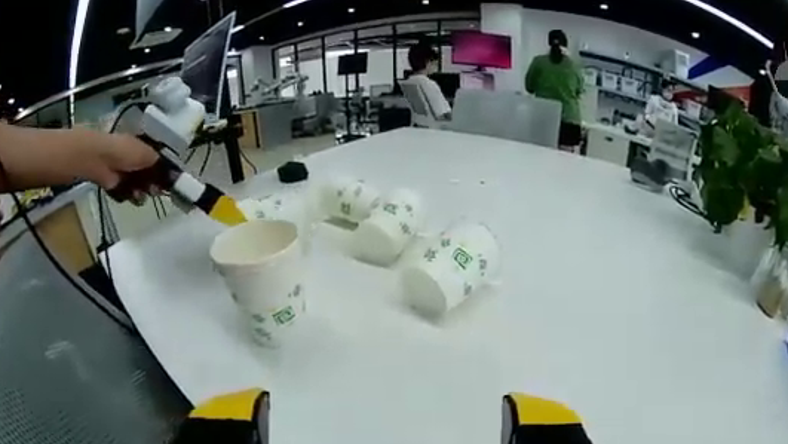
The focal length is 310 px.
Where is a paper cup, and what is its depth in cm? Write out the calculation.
Pixel: (379, 241)
Opposite edges: (363, 261), (415, 193)
Apparent size = sqrt((415 - 363)^2 + (261 - 193)^2) = 86 px
Real size: about 10.0 cm
Distance from the camera = focal length * real size / apparent size = 310 * 10.0 / 86 = 36.0 cm
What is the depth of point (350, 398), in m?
0.207
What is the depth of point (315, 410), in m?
0.197
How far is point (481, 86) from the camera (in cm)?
271.3
